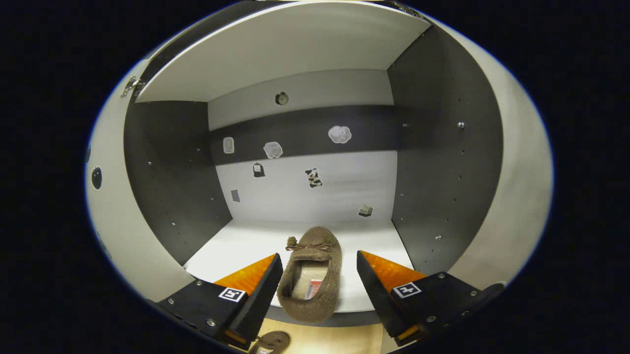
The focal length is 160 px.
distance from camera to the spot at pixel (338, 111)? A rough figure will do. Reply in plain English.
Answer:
Roughly 12 in.
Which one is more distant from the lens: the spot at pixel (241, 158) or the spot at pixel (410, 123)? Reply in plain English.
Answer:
The spot at pixel (241, 158) is farther.
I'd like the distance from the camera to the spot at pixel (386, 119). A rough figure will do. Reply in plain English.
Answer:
Roughly 12 in.
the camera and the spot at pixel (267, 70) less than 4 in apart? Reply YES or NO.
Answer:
NO
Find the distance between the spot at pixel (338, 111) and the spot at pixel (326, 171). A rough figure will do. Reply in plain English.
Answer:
About 6 in.
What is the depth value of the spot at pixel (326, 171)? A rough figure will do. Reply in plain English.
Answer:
14 in.
